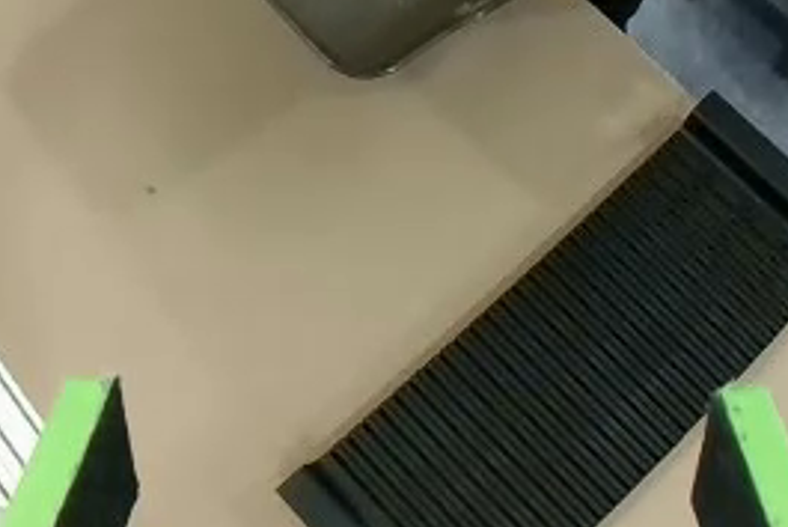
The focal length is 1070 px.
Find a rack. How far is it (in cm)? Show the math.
Pixel: (578, 385)
Edge pixels: (504, 295), (659, 459)
Apparent span = √((659 − 504)² + (459 − 295)²) = 226 px
Real span ≈ 17.5 cm
Distance = focal length × real span ÷ apparent span = 1070 × 17.5 ÷ 226 = 82.9 cm
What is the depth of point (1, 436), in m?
0.911
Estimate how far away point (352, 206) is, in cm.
87.0
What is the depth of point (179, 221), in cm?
86.4
